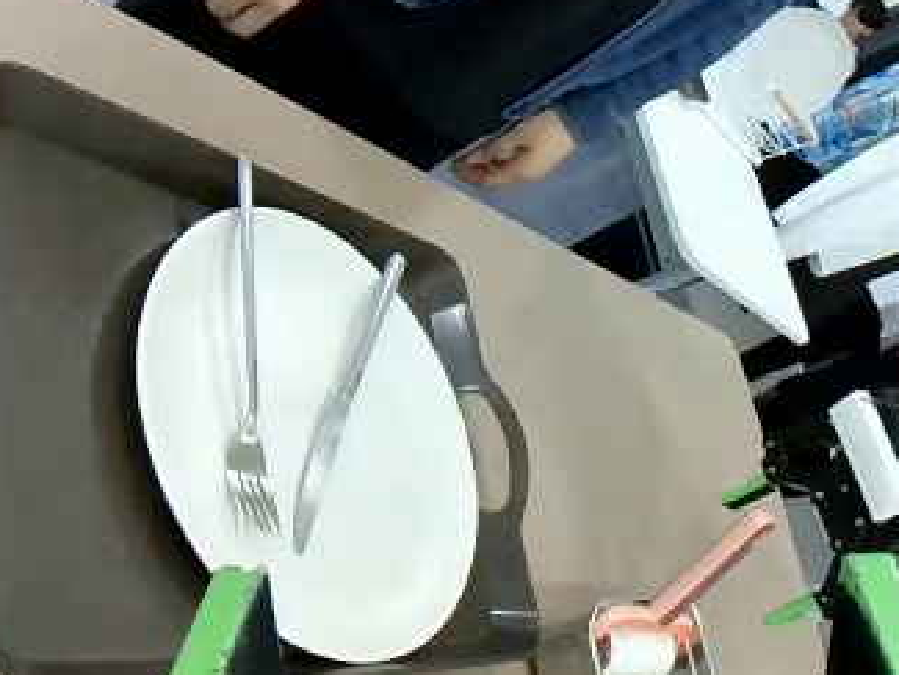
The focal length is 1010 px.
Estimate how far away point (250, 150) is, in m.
0.597
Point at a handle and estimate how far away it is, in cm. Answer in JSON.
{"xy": [756, 521], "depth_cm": 67.5}
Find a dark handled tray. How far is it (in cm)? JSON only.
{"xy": [81, 576], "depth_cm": 38.4}
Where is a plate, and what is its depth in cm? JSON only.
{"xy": [374, 585], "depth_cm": 52.2}
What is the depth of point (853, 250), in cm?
221.6
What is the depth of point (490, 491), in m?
0.686
